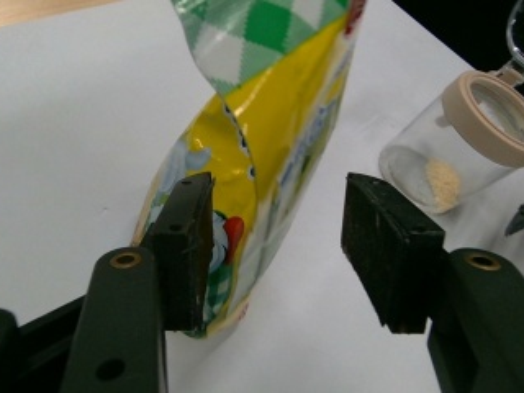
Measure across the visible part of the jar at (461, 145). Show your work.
Real span: about 7.5 cm
Edges: (425, 108), (495, 181)
Span in the image = sqrt((495 - 425)^2 + (181 - 108)^2) = 101 px
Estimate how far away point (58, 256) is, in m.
0.190
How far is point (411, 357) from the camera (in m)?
0.233
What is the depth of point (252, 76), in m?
0.122
